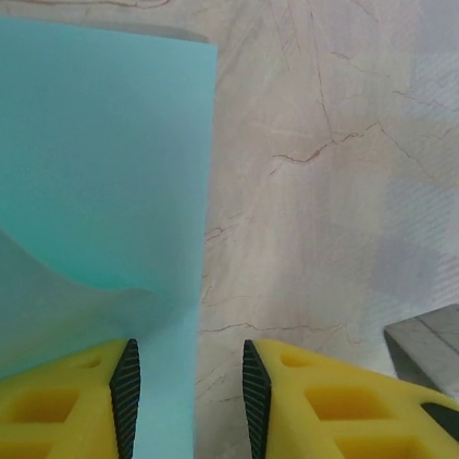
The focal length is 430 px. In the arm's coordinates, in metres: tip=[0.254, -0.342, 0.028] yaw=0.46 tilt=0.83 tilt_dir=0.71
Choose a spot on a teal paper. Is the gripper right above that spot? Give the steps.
Teal paper: pixel (26, 157)
Spot straight below the gripper: (155, 340)
Offset right in the picture ≈ -0.027 m
Offset up in the picture ≈ 0.048 m
Picture right, in the arm's axes = (cos(yaw), sin(yaw)) = (cos(0.46), sin(0.46)) = (0.896, 0.444)
Picture up, in the arm's axes = (-sin(yaw), cos(yaw)) = (-0.444, 0.896)
Move = offset right · picture right + offset up · picture up = -0.027 · (0.896, 0.444) + 0.048 · (-0.444, 0.896) = (-0.046, 0.031) m
Target = tip + move = (0.254, -0.342) + (-0.046, 0.031) = (0.208, -0.311) m
Distance to move = √((-0.046)² + 0.031²) = 0.055 m
Lined up (within 0.02 m)? 0.055 ≥ 0.02, so no
